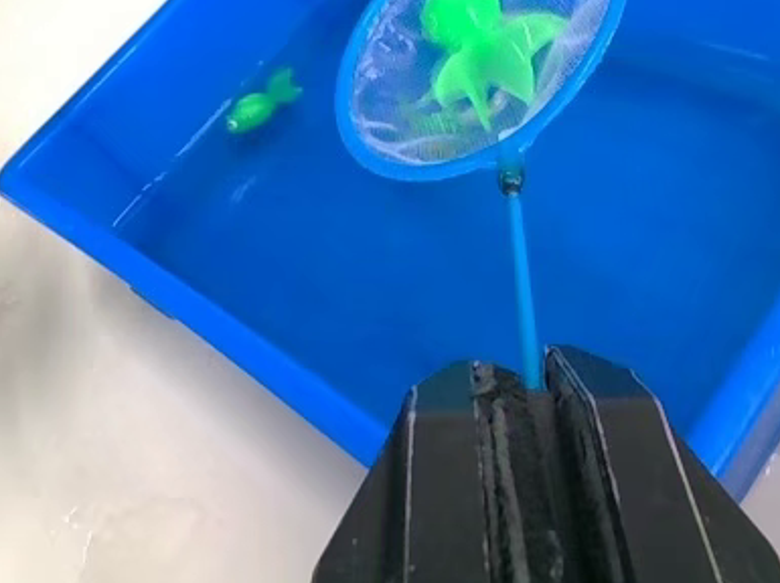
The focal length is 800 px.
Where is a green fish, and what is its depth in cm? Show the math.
Pixel: (250, 114)
Opposite edges: (227, 130), (292, 81)
Apparent size = √((292 − 227)² + (130 − 81)²) = 81 px
Actual size ≈ 3.8 cm
Distance from the camera = focal length × actual size / apparent size = 800 × 3.8 / 81 = 37.5 cm
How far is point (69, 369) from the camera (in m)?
0.36
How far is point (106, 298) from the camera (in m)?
0.37
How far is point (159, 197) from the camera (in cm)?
34.7
